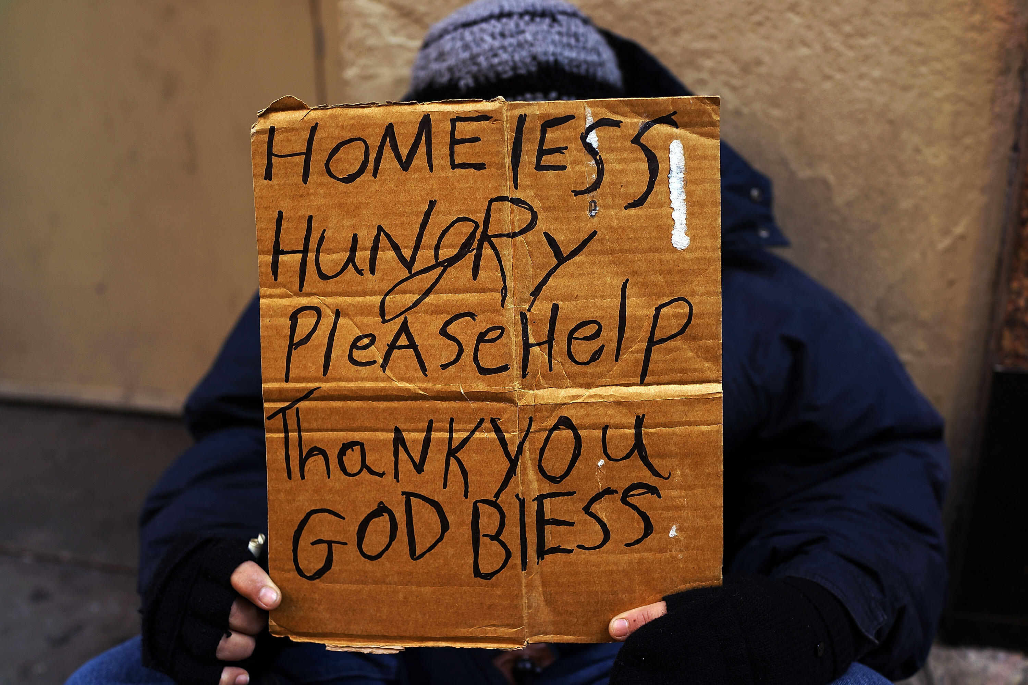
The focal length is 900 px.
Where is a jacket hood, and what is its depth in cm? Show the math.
Position in the image: (734, 169)
Endpoints: (609, 31), (773, 245)
Size in the image = √((773 - 609)² + (245 - 31)²) = 270 px
Physical size ≈ 27.5 cm
Depth = focal length × physical size / size in the image = 900 × 27.5 / 270 = 91.7 cm
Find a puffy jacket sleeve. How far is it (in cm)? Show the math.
Position in the image: (214, 457)
Endpoints: (142, 590), (255, 297)
Size in the image = √((255 - 142)² + (590 - 297)²) = 314 px
Physical size ≈ 30.4 cm
Depth = focal length × physical size / size in the image = 900 × 30.4 / 314 = 87.1 cm
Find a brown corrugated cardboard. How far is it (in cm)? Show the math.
Position in the image: (490, 364)
Endpoints: (466, 644), (511, 106)
Size in the image = √((511 - 466)² + (644 - 106)²) = 540 px
Physical size ≈ 37.3 cm
Depth = focal length × physical size / size in the image = 900 × 37.3 / 540 = 62.2 cm
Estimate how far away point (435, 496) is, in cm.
63.1
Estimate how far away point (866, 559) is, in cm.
73.2
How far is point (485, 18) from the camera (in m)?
0.90
